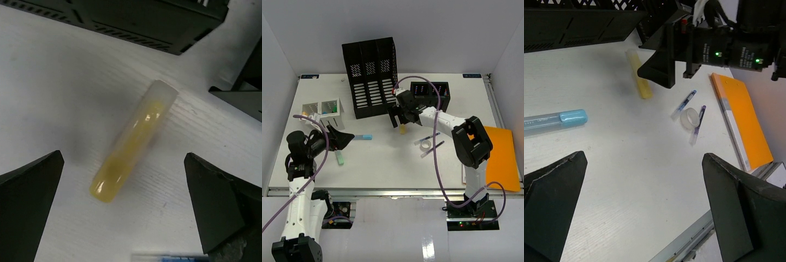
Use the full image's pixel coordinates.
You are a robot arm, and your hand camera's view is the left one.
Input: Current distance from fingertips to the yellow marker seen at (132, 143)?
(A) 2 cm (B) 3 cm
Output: B
